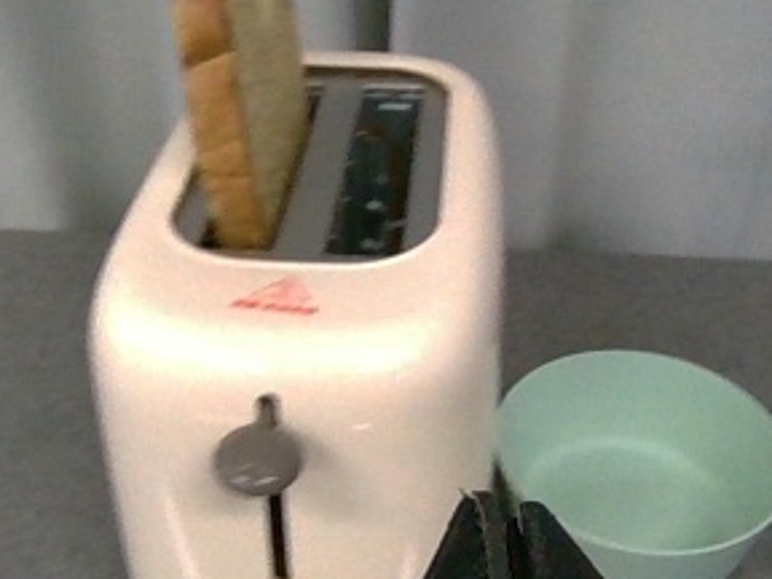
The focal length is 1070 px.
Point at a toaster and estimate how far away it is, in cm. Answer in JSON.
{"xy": [301, 390], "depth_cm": 29.5}
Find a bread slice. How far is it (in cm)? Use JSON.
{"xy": [242, 54], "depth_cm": 34.5}
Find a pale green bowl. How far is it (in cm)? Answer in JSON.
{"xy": [658, 459], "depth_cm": 49.3}
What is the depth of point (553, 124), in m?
0.60
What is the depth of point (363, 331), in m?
0.30
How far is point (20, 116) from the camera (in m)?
0.62
